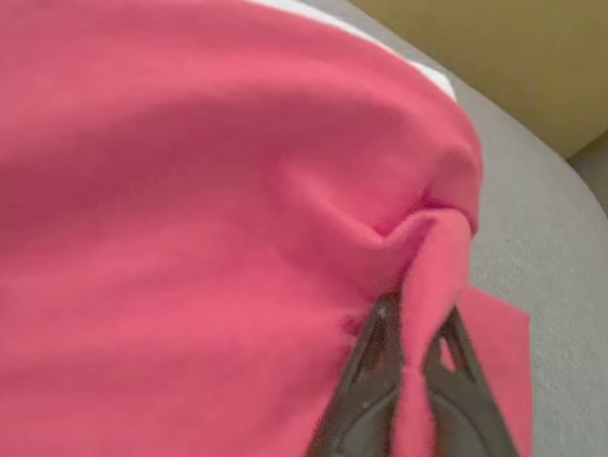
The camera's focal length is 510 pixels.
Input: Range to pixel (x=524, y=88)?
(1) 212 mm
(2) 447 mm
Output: 2
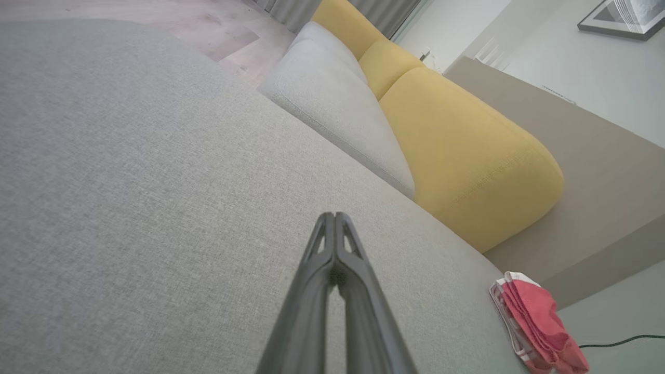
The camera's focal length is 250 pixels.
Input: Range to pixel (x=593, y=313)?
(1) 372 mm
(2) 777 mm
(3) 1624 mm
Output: 2
